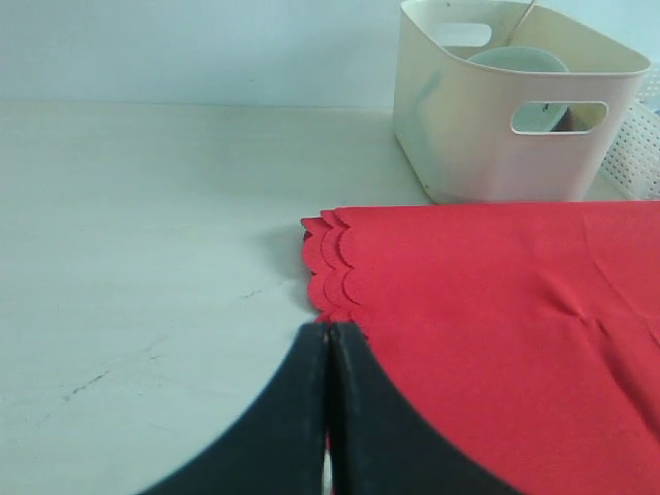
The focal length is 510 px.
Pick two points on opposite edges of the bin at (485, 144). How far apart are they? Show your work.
Actual span ~ 23.1 cm
Edge pixels: (394, 101), (633, 101)
Span in pixels = 633 - 394 = 239 px
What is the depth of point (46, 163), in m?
0.51
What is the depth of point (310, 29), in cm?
60.8
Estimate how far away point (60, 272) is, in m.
0.39
